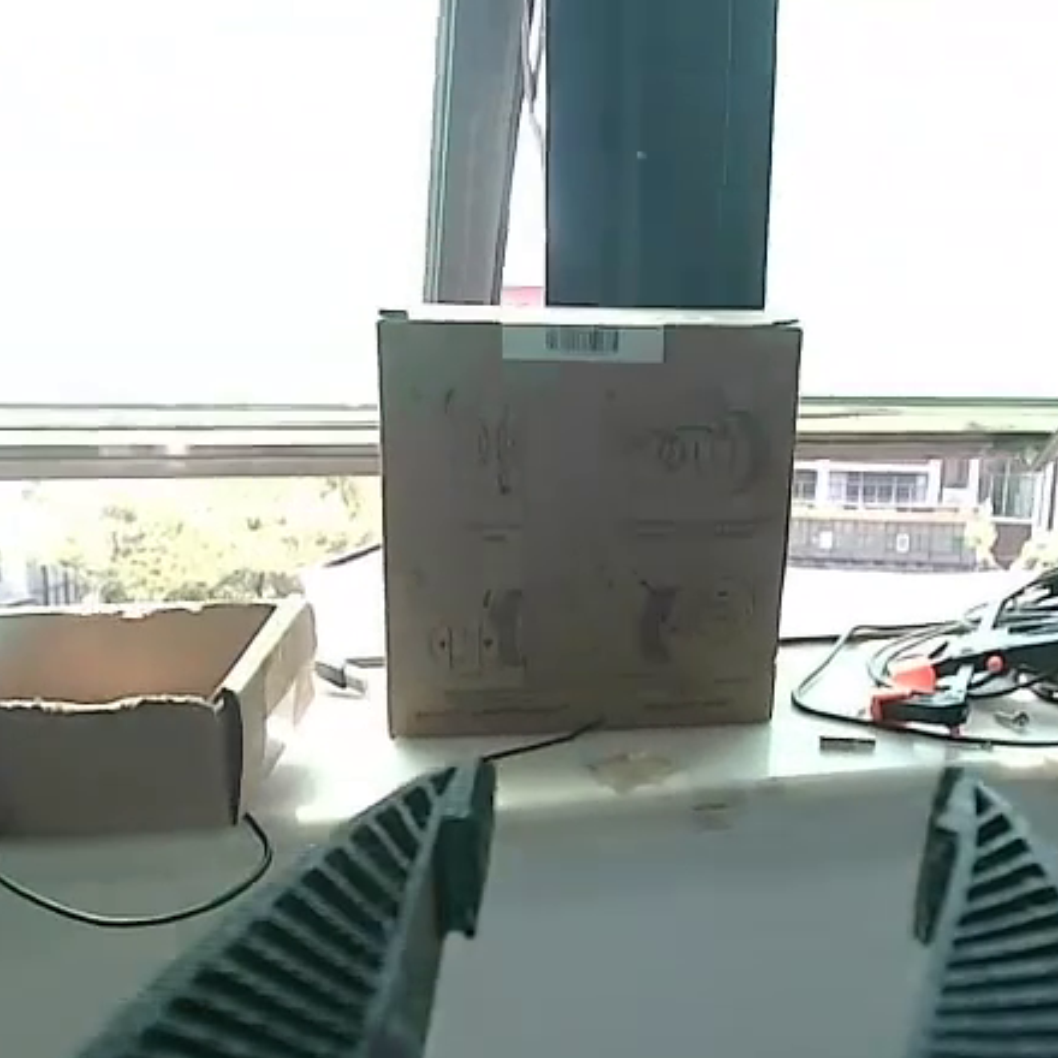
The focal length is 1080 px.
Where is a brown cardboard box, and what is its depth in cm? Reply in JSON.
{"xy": [590, 460], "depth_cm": 47.1}
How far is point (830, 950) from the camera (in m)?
0.526
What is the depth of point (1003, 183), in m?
0.816
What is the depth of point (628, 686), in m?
0.500
